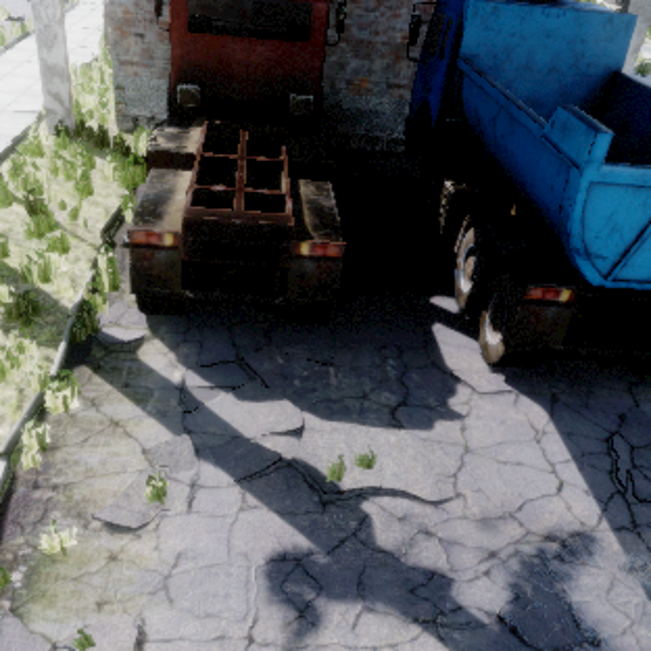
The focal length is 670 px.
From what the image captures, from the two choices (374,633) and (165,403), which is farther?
(165,403)

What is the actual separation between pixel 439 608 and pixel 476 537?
108cm

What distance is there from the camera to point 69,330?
344 inches

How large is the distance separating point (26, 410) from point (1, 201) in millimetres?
6610

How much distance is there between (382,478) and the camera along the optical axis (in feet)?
23.5

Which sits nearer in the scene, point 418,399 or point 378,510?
point 378,510

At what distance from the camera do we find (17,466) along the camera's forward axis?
6663mm

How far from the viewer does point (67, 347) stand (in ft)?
28.4

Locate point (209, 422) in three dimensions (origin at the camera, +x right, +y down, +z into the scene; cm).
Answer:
(-138, 118, 774)

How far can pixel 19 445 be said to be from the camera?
274 inches

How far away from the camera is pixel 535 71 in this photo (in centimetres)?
1267

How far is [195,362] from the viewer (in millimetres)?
8839

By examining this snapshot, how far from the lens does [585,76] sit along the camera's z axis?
42.0 feet

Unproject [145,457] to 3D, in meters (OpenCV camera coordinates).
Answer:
(-1.98, 1.47, 7.04)

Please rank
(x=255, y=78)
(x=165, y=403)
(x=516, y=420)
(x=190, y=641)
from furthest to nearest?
(x=255, y=78) > (x=516, y=420) > (x=165, y=403) > (x=190, y=641)

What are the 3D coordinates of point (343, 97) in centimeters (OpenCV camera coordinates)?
(34, -533, 1784)

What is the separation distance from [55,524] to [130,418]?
217cm

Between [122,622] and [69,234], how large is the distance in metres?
8.32

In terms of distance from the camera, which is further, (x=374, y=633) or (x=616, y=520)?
(x=616, y=520)

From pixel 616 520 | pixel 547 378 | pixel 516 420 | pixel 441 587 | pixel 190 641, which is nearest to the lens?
pixel 190 641

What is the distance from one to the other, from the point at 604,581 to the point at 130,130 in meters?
15.4

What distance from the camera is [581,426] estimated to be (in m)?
8.64

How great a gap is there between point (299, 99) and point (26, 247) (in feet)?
19.2
